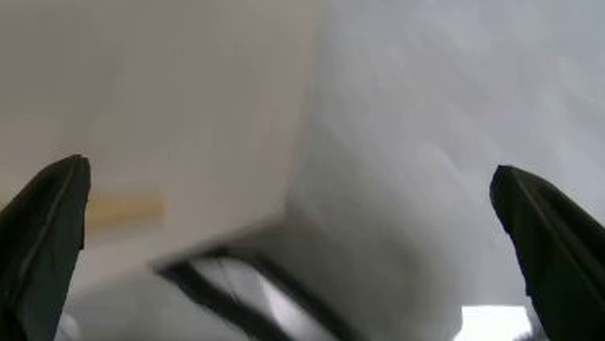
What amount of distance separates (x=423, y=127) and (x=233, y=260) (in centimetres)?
33.2

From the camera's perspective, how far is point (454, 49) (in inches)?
28.12

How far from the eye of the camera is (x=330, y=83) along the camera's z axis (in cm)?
73.6

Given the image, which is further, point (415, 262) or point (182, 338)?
point (415, 262)

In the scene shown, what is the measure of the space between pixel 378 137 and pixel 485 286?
240 mm

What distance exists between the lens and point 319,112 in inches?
29.03

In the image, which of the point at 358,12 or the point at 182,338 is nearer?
the point at 182,338

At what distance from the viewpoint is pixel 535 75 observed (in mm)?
701

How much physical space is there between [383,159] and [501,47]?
204 millimetres

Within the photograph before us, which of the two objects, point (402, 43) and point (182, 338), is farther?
point (402, 43)

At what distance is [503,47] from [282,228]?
0.373 m

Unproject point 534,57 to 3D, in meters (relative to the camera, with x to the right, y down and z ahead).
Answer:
(0.289, -0.142, 0.701)

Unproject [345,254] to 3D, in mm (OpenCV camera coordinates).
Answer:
(57, 116, 735)

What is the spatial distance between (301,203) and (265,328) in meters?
0.257

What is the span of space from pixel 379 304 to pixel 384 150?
0.210 m

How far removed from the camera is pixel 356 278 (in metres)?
0.733

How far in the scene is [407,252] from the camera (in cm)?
72.3

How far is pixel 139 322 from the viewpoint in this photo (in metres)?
0.522

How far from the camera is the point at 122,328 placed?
52.5cm

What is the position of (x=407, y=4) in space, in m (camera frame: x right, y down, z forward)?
(0.135, -0.218, 0.721)

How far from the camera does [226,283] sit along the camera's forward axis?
0.511 metres
